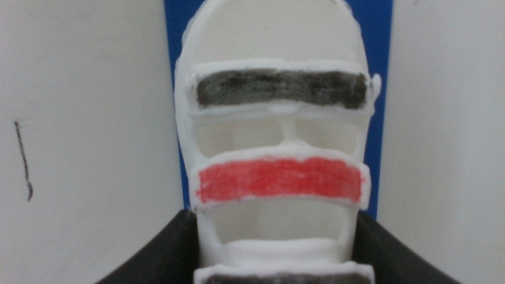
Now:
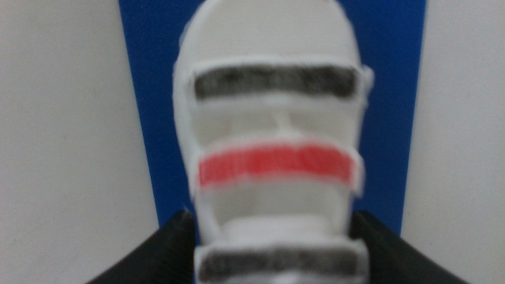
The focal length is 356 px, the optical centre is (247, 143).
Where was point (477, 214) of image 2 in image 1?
[436, 218]
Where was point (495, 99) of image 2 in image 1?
[445, 128]
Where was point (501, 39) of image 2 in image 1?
[447, 82]
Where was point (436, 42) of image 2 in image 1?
[398, 84]
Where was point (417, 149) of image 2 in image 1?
[387, 164]
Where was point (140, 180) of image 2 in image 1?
[172, 182]
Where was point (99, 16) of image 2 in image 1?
[153, 58]
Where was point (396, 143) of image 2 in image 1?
[371, 159]
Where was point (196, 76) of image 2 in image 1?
moved
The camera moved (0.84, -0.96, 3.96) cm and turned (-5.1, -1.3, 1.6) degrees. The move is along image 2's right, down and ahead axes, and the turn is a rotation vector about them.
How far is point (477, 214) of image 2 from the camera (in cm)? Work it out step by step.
In image 1: (436, 218)
Lens distortion: small
Corrected for the turn = (436, 218) rotated by (5.1, 1.3, -1.6) degrees = (445, 181)
Disparity in y = 181 − 214 = -33 px
Pixels from centre = 181 − 143 = 38 px
Depth = (focal length × move down − pixels from centre × move ahead) / disparity = (356 × (-0.96) − 38 × 3.96) / (-33) = (-341.76 − 150.48) / (-33) = -492.24 / (-33) = 14.9 cm
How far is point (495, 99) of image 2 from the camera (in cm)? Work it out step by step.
In image 1: (445, 128)
Lens distortion: small
Corrected for the turn = (445, 128) rotated by (5.1, 1.3, -1.6) degrees = (457, 90)
Disparity in x = 457 − 495 = -38 px
Pixels from centre = 457 − 247 = 210 px
Depth = (focal length × move right − pixels from centre × move ahead) / disparity = (356 × 0.84 − 210 × 3.96) / (-38) = (299.04 − 831.6) / (-38) = -532.56 / (-38) = 14.0 cm
